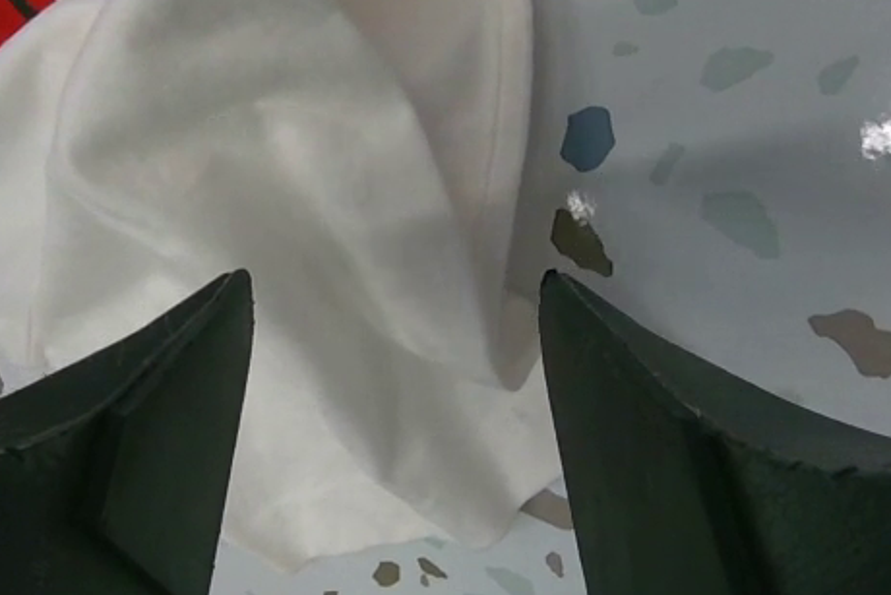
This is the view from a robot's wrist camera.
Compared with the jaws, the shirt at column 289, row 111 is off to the left.
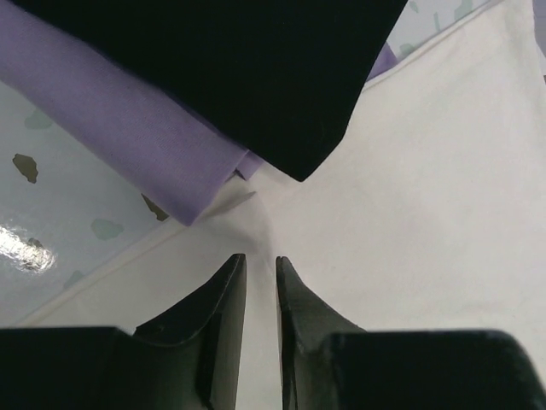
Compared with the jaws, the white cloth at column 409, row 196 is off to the right.
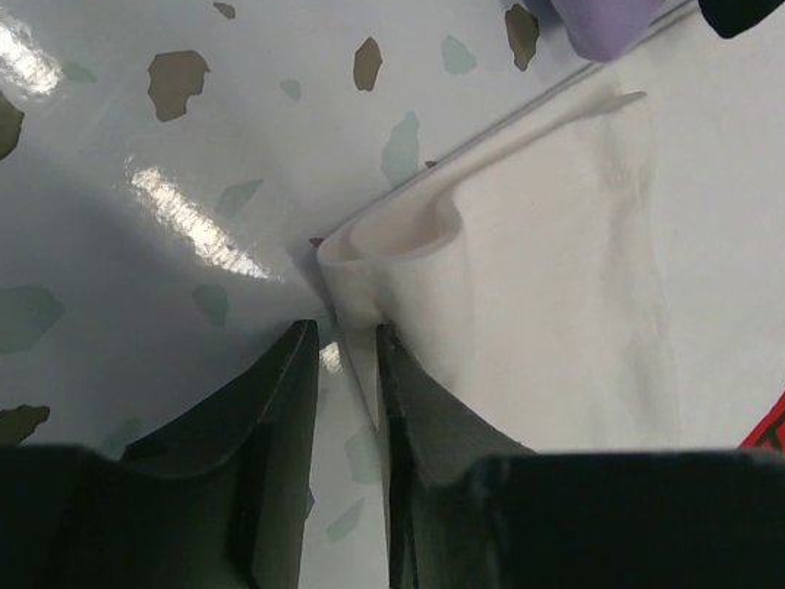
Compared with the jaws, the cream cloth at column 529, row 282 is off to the right.
